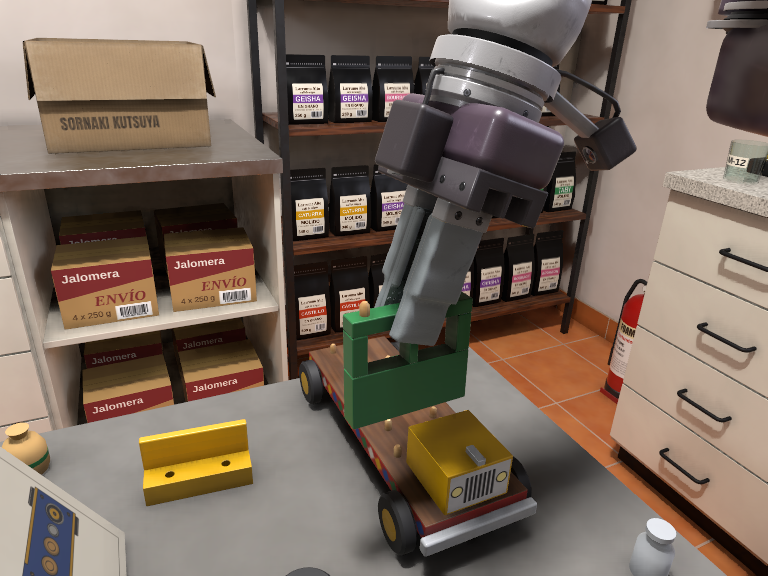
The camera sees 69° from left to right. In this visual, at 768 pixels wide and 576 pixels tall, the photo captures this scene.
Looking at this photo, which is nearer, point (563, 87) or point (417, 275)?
point (417, 275)

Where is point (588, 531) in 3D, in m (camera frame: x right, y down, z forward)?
(0.152, 0.182, 0.419)

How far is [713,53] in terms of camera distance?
182.7cm

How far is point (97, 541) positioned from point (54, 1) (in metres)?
1.71

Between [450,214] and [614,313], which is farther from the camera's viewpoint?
[614,313]

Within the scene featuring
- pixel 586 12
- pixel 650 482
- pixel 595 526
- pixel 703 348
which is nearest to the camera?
pixel 586 12

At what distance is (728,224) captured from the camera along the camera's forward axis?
124.4cm

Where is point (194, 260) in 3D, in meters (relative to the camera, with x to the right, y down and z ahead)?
(-0.492, -0.071, 1.457)

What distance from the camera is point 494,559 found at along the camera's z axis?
1.291ft

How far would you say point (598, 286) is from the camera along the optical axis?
2.44m

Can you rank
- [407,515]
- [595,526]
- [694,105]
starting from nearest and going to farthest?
[407,515] → [595,526] → [694,105]

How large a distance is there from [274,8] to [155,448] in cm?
137.0

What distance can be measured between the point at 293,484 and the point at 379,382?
0.17 m

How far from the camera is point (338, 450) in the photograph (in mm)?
490

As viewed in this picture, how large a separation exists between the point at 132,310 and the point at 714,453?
148.6cm

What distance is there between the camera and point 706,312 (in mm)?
1324

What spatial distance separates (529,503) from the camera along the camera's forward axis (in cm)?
39.8

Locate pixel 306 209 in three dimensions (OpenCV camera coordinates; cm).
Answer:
(-24.9, -25.3, 180.7)

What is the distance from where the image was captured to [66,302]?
136.5cm

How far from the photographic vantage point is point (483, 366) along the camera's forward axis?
622 mm

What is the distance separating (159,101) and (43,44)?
25.3 centimetres

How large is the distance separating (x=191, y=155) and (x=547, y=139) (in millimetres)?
1220

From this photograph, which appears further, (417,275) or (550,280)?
(550,280)
